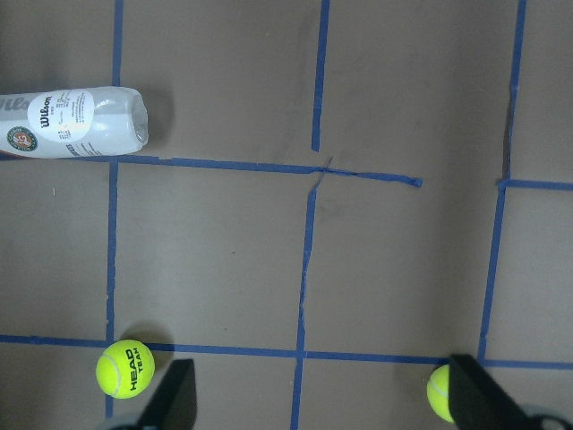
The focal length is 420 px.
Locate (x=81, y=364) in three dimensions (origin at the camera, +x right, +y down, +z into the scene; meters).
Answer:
(-0.266, 0.190, 0.535)

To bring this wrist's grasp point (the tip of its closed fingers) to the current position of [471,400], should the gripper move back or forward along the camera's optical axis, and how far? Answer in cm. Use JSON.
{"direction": "back", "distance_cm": 3.3}

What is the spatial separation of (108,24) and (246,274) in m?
0.342

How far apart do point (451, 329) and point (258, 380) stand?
26.0cm

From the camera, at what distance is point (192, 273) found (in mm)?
524

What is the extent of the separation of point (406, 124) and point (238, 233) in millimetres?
247

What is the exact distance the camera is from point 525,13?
498 mm

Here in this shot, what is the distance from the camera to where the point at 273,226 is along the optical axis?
1.706ft

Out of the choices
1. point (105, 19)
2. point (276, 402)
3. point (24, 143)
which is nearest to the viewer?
point (24, 143)

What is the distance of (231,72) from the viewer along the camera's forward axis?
1.635ft

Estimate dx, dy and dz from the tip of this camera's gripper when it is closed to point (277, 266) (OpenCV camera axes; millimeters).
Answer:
(-24, 5, 365)

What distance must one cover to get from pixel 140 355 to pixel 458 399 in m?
0.439

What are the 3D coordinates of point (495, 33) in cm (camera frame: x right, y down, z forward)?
(25.1, -22.1, 50.0)

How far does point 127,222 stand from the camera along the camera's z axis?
0.515 m

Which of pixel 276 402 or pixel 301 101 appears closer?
pixel 301 101

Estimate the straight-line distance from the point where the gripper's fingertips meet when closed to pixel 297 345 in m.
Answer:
0.392

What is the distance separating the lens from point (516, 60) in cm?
50.4

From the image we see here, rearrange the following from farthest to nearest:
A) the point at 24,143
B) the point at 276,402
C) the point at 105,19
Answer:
1. the point at 276,402
2. the point at 105,19
3. the point at 24,143

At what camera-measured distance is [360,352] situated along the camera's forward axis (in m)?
0.540

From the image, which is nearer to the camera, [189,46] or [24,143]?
[24,143]

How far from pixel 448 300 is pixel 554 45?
339mm

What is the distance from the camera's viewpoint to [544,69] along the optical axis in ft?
1.659

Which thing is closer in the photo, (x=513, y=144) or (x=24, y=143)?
(x=24, y=143)

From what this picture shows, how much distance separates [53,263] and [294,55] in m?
0.393

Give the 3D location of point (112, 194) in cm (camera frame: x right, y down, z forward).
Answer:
(-21.5, -2.7, 51.1)

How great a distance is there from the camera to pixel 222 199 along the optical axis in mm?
515

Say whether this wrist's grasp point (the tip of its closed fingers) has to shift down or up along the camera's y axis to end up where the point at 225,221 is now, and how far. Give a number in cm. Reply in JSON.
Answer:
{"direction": "up", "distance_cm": 5.1}
